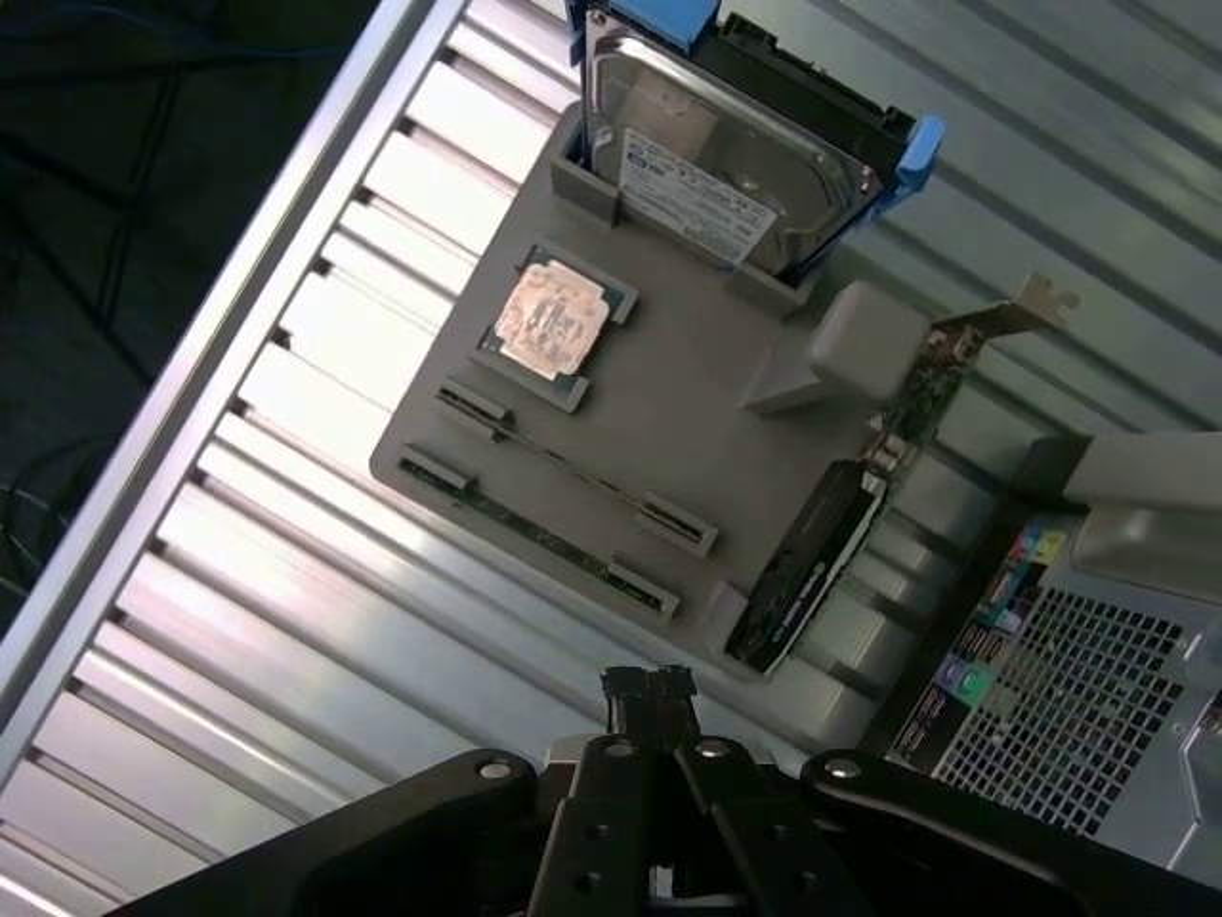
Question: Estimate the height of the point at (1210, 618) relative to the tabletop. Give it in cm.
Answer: about 13.7 cm

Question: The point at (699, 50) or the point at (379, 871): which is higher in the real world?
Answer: the point at (379, 871)

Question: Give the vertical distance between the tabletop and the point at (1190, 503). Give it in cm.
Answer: about 12.2 cm

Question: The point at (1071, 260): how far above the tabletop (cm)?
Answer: about 0.0 cm

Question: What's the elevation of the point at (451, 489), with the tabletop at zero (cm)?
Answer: about 2.9 cm

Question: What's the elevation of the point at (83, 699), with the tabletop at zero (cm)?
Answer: about 0.0 cm

